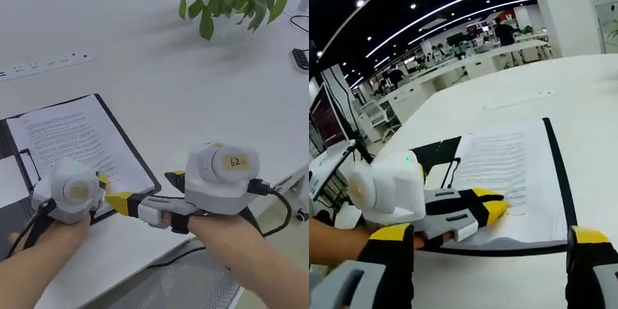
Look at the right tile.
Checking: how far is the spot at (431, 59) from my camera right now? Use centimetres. About 523.4 centimetres.
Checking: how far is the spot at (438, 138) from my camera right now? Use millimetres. About 544 millimetres.
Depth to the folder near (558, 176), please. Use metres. About 0.242 metres.
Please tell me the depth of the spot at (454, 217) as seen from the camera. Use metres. About 0.192 metres.
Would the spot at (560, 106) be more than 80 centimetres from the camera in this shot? No.
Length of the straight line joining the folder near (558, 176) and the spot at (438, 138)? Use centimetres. About 38.8 centimetres.
